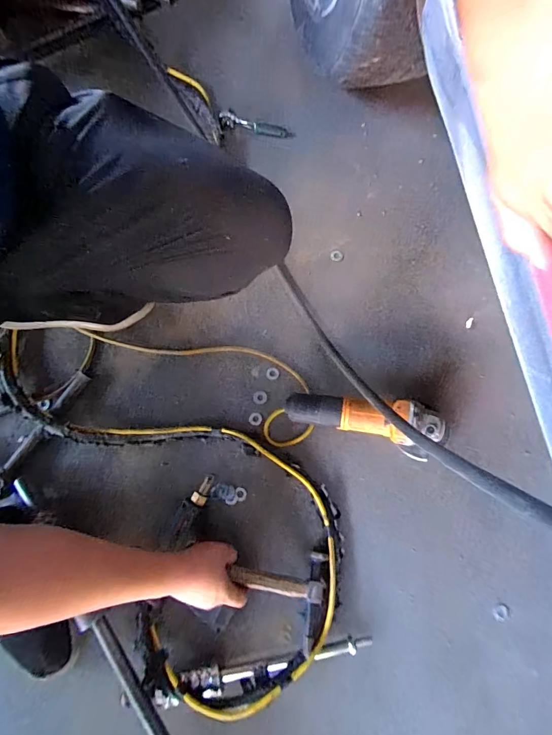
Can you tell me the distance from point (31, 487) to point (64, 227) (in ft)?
1.613

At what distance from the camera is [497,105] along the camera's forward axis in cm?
19.1

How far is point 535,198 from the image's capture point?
0.203m

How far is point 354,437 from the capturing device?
2.198ft

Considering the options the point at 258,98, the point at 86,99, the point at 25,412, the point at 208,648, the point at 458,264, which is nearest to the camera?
the point at 86,99

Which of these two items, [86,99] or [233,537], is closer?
[86,99]

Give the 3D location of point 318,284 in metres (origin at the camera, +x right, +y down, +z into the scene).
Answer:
(0.087, -0.168, 0.729)

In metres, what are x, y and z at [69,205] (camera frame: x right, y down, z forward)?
(-0.210, -0.165, 0.367)

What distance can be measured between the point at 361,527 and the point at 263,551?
0.177m

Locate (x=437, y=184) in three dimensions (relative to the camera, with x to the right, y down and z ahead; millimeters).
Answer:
(343, -390, 768)

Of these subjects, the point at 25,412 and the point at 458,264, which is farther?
the point at 458,264

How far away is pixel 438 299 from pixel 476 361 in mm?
141

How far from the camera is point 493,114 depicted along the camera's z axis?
0.639ft

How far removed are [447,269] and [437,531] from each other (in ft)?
1.645

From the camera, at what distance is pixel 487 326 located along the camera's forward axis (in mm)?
706

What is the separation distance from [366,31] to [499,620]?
960mm

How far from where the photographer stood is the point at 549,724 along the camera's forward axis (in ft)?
1.884

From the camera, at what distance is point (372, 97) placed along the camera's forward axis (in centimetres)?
80.3

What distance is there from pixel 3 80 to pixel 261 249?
32.0cm

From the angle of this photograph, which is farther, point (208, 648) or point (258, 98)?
point (258, 98)

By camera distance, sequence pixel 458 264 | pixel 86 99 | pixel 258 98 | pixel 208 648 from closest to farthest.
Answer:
pixel 86 99 → pixel 208 648 → pixel 458 264 → pixel 258 98

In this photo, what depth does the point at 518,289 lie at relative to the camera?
0.308 m

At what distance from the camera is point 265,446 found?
0.655 meters
